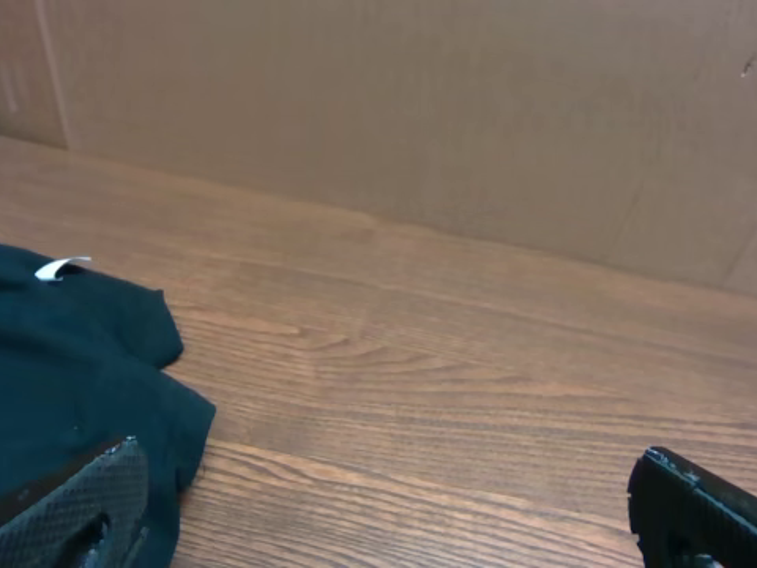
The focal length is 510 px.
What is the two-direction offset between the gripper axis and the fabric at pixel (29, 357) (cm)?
left 18.5, then down 7.5
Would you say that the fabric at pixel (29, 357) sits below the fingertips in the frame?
no
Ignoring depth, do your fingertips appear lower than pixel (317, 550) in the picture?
no
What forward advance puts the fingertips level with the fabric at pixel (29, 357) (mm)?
145
